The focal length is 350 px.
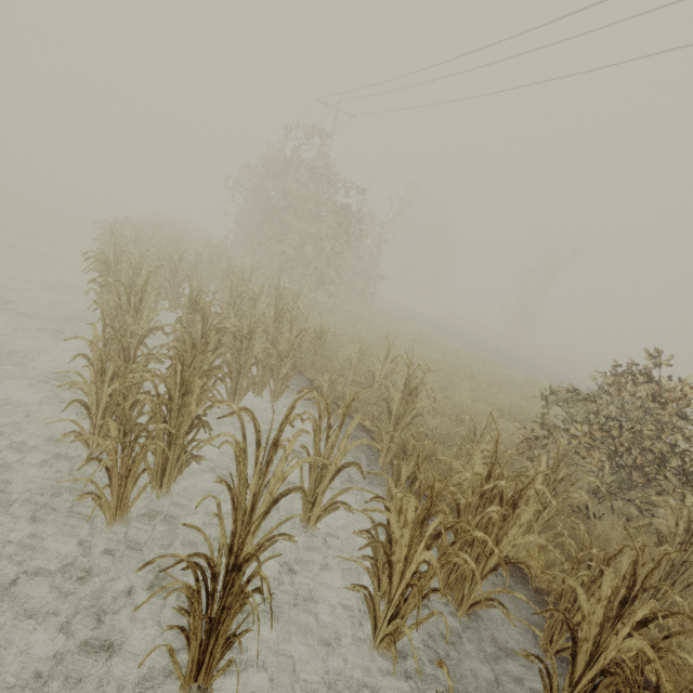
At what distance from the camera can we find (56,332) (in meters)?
6.99

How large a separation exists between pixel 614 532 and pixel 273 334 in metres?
5.99

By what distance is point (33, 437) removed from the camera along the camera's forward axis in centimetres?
416

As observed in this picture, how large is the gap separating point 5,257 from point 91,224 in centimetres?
1712

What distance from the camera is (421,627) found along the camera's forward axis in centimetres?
330

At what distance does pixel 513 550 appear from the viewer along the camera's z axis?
434 cm

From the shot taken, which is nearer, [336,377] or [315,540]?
[315,540]

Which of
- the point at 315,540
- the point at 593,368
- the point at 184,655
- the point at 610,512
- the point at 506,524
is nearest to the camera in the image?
the point at 184,655

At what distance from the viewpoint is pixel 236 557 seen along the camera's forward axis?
2.07 metres

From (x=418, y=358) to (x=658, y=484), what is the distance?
7.03 m

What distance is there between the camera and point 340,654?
2877 millimetres

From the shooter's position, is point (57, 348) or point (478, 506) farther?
point (57, 348)

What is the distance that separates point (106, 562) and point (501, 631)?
381 centimetres

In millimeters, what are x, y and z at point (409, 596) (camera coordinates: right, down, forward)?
(506, 1992, 2766)

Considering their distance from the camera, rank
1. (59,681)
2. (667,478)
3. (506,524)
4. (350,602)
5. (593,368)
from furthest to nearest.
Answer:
(593,368) → (667,478) → (350,602) → (506,524) → (59,681)

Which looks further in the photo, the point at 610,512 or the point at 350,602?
the point at 610,512

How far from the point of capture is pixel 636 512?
507 centimetres

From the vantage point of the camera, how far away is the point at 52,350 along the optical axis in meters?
6.28

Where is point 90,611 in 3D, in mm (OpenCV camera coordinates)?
(-1970, 2037, 2666)

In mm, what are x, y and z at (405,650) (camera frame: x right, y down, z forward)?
(522, 2688, 3066)

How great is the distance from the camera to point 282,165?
14.4m
